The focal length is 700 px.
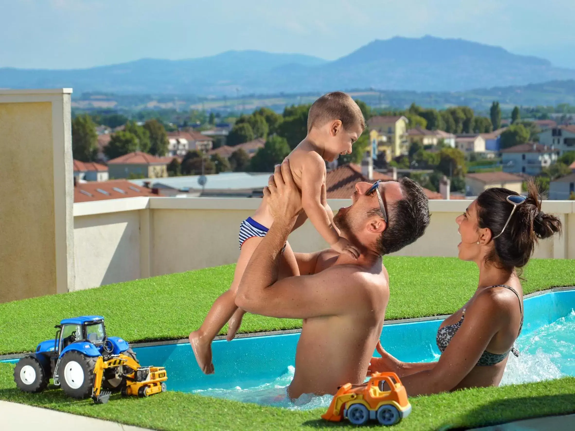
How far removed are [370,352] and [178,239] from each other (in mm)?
6810

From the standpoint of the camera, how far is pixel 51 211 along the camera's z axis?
7.75 m

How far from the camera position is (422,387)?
309 cm

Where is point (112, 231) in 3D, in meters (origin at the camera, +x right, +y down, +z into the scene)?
(-2.29, 0.21, 9.18)

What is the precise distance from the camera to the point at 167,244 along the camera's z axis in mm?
9797

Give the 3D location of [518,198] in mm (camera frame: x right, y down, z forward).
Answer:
(1004, -74, 3047)

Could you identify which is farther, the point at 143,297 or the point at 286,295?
the point at 143,297

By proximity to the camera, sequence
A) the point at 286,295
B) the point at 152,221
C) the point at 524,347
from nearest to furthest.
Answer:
the point at 286,295 → the point at 524,347 → the point at 152,221

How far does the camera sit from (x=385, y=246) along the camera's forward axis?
3053 mm

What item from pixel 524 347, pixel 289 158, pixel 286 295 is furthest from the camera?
pixel 524 347

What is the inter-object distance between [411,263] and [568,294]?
201 centimetres

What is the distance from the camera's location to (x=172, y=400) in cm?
311

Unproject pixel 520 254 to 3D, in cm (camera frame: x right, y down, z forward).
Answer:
(101, 17, 305)

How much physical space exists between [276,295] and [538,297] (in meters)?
4.10

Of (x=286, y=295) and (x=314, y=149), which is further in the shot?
(x=314, y=149)

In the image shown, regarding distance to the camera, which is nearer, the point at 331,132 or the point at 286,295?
the point at 286,295

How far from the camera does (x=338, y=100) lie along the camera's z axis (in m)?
3.64

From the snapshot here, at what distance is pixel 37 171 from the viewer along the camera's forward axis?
7781 millimetres

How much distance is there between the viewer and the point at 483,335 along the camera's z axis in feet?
9.70

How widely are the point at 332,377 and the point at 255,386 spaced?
166 cm

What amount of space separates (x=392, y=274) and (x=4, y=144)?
14.8ft

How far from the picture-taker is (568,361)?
18.3 ft

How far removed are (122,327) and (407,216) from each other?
280 cm
